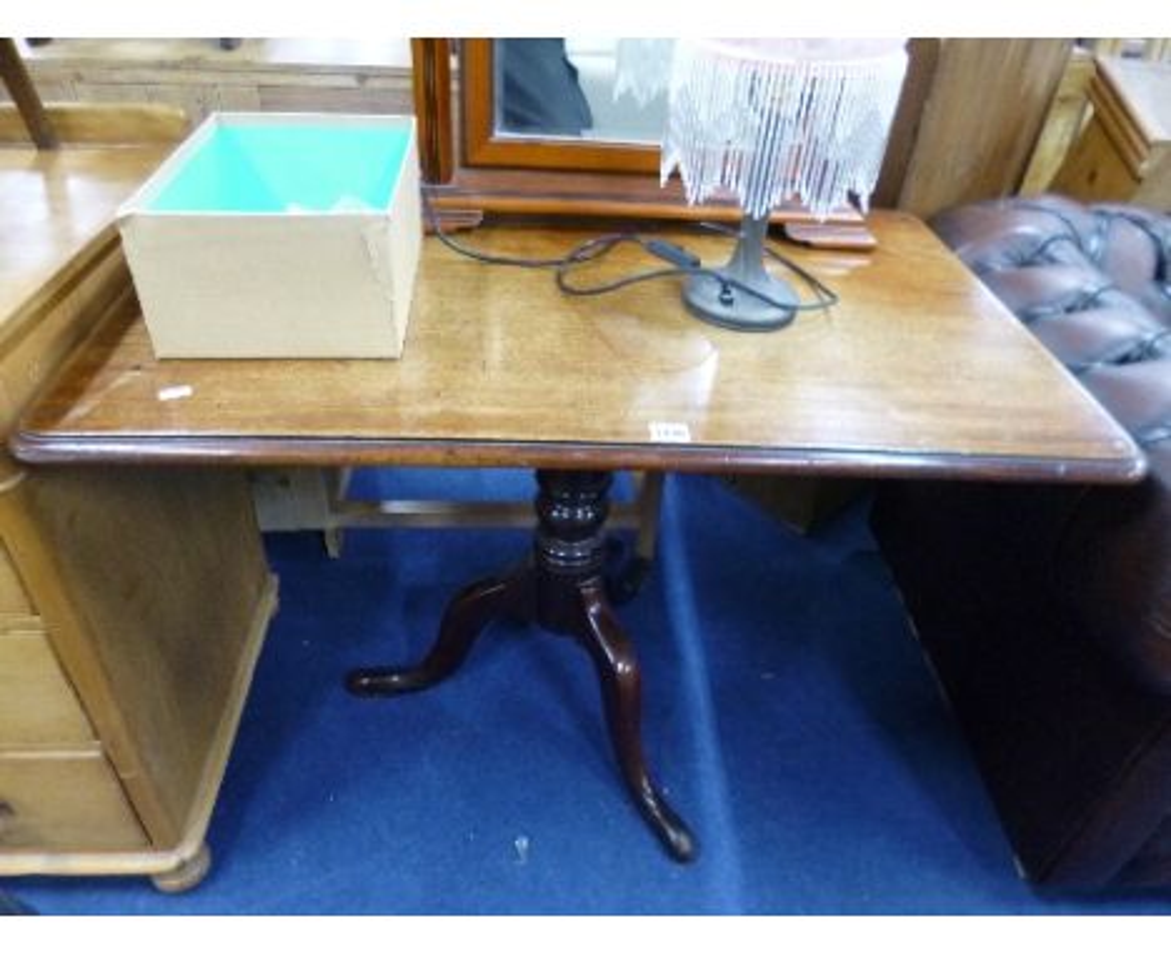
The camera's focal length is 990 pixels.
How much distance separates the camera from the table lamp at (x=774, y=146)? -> Approx. 0.877 metres.
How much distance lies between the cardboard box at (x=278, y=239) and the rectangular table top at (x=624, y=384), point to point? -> Approx. 0.309 metres.
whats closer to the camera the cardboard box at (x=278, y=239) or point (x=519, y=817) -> The cardboard box at (x=278, y=239).
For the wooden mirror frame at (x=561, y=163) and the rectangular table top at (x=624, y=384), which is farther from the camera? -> The wooden mirror frame.
